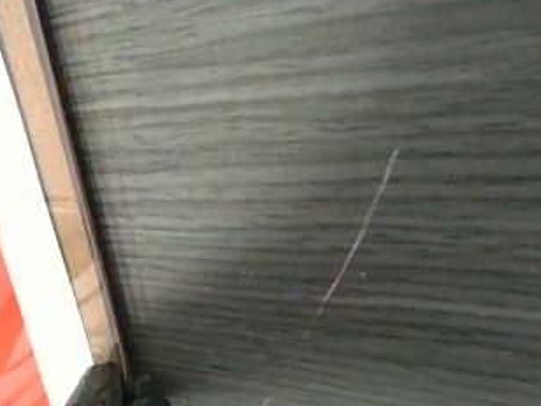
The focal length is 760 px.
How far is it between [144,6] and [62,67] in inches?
0.79

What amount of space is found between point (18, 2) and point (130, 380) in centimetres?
7.2

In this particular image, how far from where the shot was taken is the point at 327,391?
12.6 centimetres

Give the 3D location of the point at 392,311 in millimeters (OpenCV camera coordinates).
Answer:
(17, 16, 114)

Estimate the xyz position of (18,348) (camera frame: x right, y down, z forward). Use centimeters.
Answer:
(-5.5, 3.1, 15.7)

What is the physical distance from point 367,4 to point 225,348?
0.206 ft

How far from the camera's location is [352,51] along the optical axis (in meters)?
0.10

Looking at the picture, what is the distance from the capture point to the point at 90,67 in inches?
4.74

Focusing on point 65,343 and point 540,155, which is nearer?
point 540,155

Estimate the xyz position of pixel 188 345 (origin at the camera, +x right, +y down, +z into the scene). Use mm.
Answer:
(-15, 26, 137)

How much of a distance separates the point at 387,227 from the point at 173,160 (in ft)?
0.12

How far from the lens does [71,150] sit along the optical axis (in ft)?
0.42

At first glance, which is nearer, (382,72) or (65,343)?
(382,72)

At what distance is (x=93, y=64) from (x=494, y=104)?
59mm

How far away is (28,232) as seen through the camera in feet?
0.46

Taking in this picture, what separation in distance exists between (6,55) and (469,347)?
0.279 ft

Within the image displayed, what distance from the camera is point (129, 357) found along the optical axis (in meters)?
0.15

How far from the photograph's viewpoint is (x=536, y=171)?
9.7 centimetres

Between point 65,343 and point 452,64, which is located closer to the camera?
point 452,64

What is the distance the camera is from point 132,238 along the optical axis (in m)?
0.13

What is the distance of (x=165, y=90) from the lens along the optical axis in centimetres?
11.6
